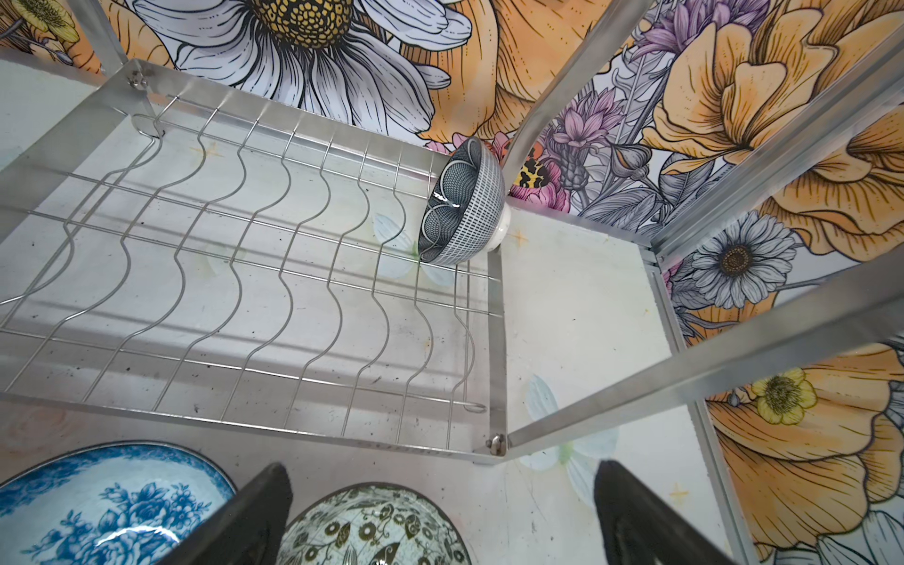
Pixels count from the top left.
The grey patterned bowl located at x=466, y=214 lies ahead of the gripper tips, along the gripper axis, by 18.5 centimetres.
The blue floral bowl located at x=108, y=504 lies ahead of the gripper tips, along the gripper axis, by 4.5 centimetres.
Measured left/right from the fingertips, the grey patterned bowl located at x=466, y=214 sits 2.1 centimetres right.
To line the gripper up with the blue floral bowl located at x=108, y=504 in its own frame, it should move 17.8 centimetres left and 8.0 centimetres down.
